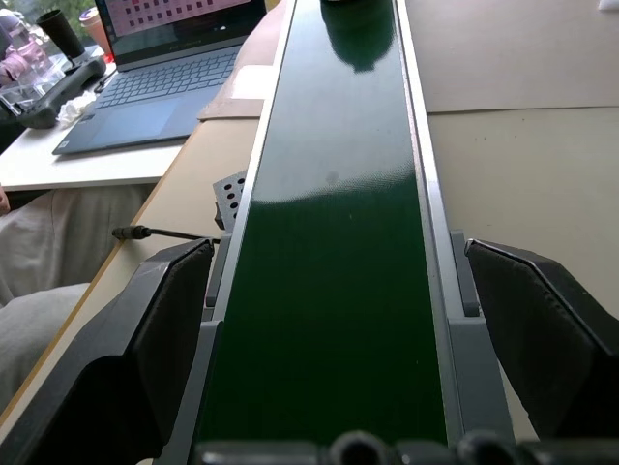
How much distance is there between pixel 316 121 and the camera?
20.1 centimetres

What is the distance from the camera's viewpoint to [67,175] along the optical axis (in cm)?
55.8

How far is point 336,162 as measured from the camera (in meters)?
0.18

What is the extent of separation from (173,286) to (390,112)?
15.3cm

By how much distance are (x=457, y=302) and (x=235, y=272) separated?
0.08 meters

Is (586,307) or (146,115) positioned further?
(146,115)

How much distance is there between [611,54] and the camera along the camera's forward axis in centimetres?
29.4

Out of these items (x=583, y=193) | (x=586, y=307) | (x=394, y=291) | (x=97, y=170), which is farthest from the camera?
(x=97, y=170)

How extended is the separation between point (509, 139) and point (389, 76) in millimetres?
111

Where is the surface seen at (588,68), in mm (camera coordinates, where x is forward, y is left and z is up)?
(291, -217, 128)

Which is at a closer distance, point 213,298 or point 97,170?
point 213,298

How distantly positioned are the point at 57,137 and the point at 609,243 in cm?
76.6

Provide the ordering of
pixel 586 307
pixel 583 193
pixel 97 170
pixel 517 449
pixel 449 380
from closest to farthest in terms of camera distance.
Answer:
pixel 517 449, pixel 586 307, pixel 449 380, pixel 583 193, pixel 97 170

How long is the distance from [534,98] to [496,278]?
0.846 feet

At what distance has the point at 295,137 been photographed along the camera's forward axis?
197 mm

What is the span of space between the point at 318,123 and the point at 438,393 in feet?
0.46

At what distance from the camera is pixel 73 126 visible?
623 millimetres

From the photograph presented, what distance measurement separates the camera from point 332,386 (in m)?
0.12

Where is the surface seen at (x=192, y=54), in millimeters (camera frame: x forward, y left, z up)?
(664, 203, 314)

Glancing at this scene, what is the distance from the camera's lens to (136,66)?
2.298ft

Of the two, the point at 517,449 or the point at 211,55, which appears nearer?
the point at 517,449

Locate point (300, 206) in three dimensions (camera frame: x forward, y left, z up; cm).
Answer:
(16.7, 0.4, 1.2)

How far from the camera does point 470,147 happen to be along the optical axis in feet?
0.88
